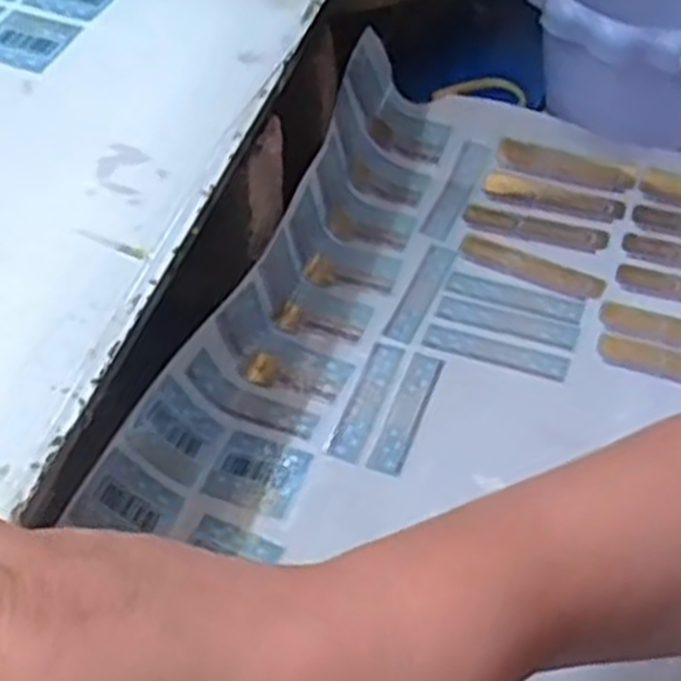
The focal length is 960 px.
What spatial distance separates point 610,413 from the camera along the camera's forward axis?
20.59 inches

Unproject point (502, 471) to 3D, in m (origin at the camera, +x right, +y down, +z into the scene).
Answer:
(0.086, 0.069, 0.500)

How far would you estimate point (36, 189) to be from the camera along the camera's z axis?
1.500 ft

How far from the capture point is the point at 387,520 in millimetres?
488

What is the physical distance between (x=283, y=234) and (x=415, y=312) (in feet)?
0.29

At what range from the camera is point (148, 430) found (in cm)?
49.4

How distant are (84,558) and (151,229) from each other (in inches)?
9.21

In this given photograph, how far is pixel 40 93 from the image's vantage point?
0.50m

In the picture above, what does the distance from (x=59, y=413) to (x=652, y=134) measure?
42.4 cm

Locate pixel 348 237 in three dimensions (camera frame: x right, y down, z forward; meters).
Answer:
(0.005, -0.064, 0.617)

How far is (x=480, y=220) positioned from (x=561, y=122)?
3.61 inches

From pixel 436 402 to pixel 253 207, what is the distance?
14.4 centimetres

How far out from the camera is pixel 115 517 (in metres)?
0.48

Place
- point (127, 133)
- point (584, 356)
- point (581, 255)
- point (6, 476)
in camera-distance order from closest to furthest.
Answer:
point (6, 476)
point (127, 133)
point (584, 356)
point (581, 255)

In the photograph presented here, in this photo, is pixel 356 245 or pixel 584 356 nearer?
pixel 584 356

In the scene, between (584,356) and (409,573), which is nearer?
(409,573)

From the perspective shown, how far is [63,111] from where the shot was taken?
492 millimetres

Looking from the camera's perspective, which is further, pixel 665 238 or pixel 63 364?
pixel 665 238

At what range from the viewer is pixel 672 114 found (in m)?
0.60

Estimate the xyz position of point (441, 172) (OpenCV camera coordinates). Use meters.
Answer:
(0.068, -0.110, 0.654)

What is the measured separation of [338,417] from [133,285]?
0.498 feet

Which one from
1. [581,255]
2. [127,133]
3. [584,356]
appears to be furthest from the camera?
[581,255]

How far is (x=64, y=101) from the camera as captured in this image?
1.627 feet
